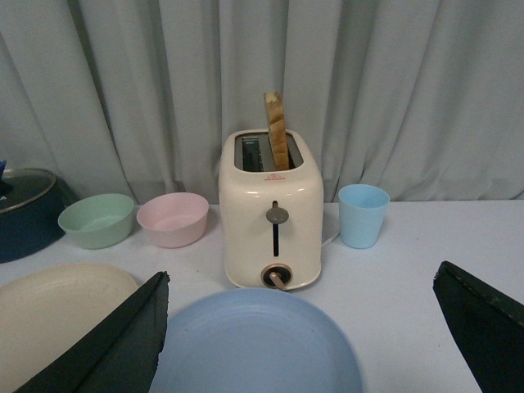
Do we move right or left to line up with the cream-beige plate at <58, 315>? left
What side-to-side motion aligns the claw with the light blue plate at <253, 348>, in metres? 0.019 metres left
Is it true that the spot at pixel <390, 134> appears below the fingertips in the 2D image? no
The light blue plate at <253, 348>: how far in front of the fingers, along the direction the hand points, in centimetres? roughly 15.9 centimetres
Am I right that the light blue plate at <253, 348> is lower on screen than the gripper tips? yes
